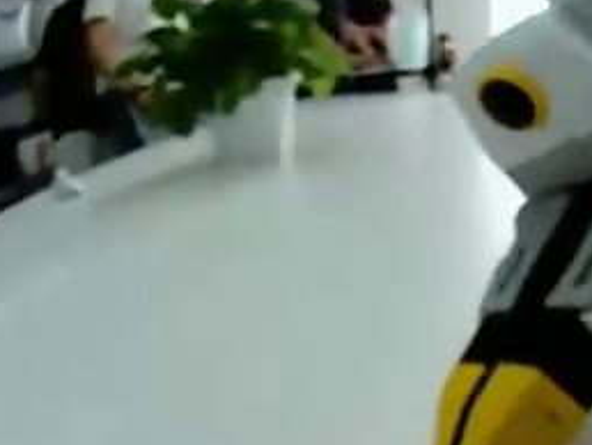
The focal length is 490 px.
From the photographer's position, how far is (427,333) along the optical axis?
241 mm

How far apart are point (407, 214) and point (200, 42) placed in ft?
1.457

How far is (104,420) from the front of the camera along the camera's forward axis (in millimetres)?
220

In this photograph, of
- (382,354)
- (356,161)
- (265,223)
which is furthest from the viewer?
(356,161)

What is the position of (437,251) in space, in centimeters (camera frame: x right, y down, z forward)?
(10.2, 2.0, 34.2)

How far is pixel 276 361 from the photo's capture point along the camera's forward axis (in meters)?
0.242

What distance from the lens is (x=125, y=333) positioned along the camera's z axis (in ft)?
0.993

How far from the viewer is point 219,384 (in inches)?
9.14

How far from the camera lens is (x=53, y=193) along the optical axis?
0.961 m

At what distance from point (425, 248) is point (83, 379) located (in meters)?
0.252

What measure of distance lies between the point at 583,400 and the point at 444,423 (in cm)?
4.8

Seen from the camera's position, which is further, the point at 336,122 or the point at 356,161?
the point at 336,122

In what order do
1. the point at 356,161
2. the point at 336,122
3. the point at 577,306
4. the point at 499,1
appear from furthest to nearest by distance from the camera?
the point at 499,1, the point at 336,122, the point at 356,161, the point at 577,306

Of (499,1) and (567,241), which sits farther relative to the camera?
(499,1)

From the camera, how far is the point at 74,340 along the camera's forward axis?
309 millimetres

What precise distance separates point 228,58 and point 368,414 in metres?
0.608

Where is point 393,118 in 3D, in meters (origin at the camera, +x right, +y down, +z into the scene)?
(0.216, -0.249, 1.119)

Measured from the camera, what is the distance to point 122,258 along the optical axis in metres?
0.452

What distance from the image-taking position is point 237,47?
683 mm

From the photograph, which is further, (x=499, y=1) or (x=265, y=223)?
(x=499, y=1)

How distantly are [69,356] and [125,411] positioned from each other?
91 millimetres

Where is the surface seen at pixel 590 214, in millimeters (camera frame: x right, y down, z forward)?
(107, -7, 157)

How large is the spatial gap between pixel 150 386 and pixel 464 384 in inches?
6.56
